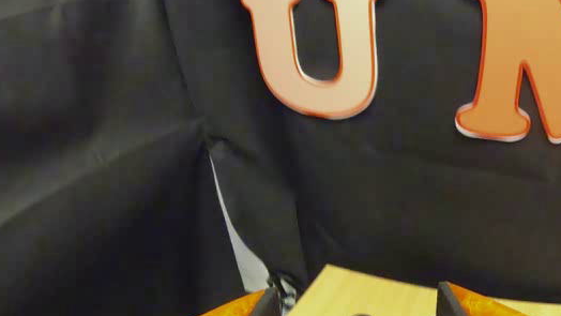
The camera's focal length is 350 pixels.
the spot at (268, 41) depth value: 682 mm
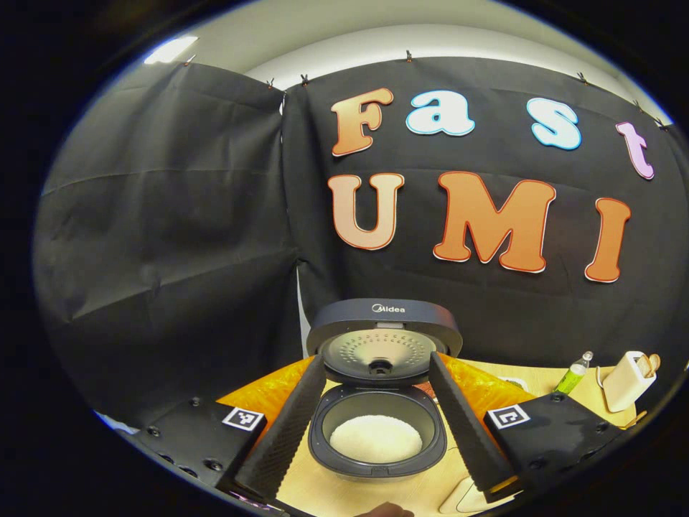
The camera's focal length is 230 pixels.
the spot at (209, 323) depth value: 687 mm
